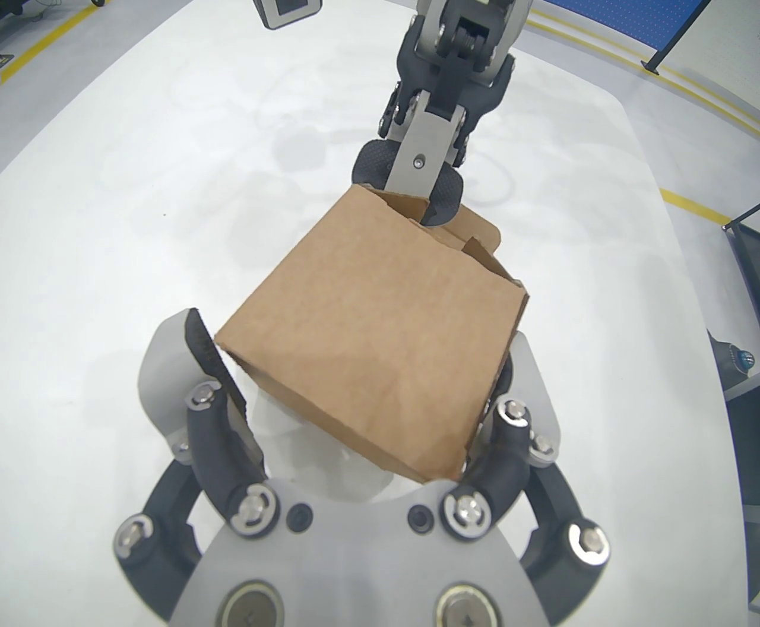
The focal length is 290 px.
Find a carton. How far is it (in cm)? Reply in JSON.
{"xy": [369, 349], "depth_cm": 8.6}
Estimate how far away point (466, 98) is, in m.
0.116
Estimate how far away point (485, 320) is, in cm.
10.0
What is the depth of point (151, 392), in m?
0.078
